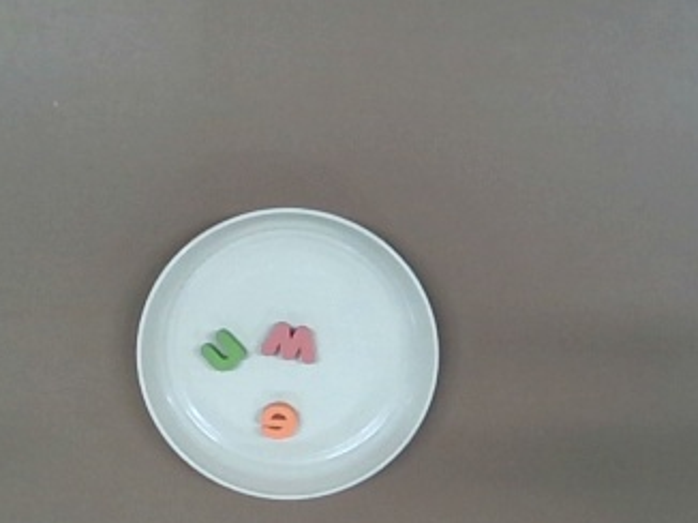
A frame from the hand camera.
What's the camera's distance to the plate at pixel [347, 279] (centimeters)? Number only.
56
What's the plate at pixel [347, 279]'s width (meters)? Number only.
0.20
